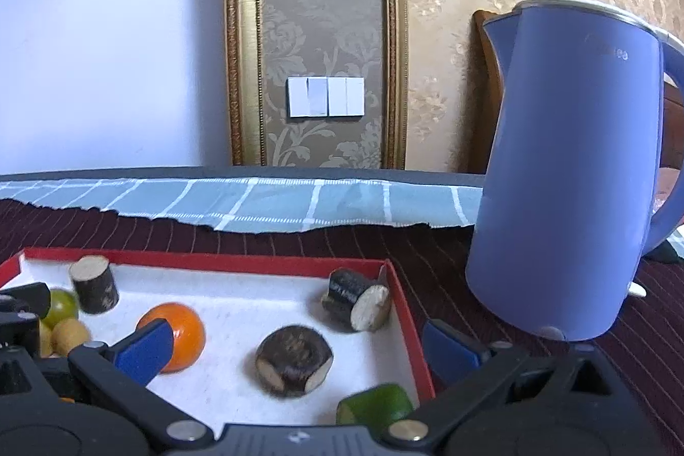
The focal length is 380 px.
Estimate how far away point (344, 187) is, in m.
0.489
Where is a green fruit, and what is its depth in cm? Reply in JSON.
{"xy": [62, 300], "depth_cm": 22.4}
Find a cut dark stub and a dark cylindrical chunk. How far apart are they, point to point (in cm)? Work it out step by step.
Cut dark stub: at (359, 300), depth ~ 22.6 cm
Dark cylindrical chunk: at (91, 275), depth ~ 24.1 cm
Difference across the image ~ 18.5 cm
Depth difference = 24.1 - 22.6 = 1.5 cm
Distance = sqrt(difference across the image**2 + depth difference**2) = sqrt(18.5**2 + 1.5**2) = 18.6 cm
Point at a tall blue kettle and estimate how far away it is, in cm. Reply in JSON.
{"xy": [564, 229], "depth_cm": 19.9}
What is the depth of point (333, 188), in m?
0.488
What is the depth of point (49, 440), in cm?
4.5
